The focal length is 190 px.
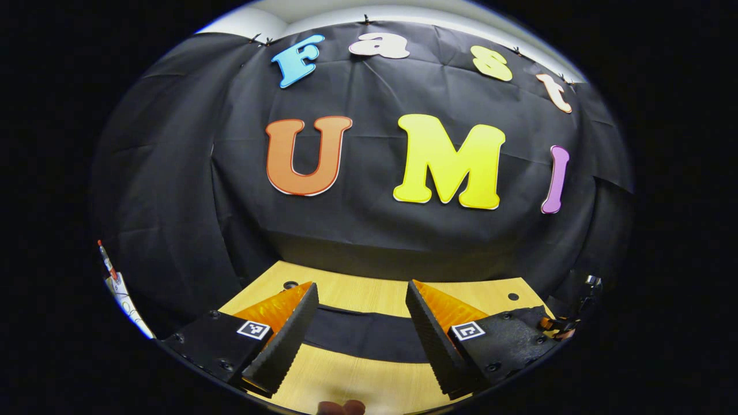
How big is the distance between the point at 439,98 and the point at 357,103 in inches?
10.54

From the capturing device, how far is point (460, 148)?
0.488m

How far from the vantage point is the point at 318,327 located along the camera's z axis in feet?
1.312

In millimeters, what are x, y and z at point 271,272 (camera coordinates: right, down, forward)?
(-381, 274, 623)

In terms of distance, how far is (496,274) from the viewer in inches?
22.88

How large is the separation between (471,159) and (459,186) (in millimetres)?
107

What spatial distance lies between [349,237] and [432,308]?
50.7 centimetres

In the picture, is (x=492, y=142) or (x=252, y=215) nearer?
(x=492, y=142)

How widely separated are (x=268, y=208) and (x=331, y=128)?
39.1 centimetres

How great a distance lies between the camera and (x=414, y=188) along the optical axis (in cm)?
53.5

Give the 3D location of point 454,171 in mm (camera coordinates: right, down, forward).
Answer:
(261, -138, 506)

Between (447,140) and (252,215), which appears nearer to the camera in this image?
(447,140)

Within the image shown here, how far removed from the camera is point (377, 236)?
581 mm

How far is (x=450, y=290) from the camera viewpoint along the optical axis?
1.889ft

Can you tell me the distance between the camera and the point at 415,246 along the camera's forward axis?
0.571m

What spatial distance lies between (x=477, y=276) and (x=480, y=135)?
58.9 cm

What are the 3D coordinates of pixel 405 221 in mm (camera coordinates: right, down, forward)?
(115, 34, 557)

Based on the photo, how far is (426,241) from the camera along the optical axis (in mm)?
562

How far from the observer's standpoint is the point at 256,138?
22.34 inches

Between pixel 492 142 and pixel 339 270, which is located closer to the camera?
pixel 492 142

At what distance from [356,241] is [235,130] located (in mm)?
704
